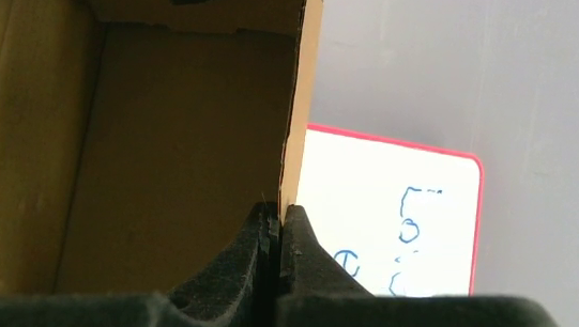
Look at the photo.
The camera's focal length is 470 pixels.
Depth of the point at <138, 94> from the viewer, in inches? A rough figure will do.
Around 7 inches.
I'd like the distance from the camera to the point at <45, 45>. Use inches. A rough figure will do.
Around 6 inches.
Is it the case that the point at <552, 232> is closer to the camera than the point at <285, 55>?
No.
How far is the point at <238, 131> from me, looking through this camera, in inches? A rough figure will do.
Around 7 inches.
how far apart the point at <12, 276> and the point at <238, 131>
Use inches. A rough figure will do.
Around 4 inches.
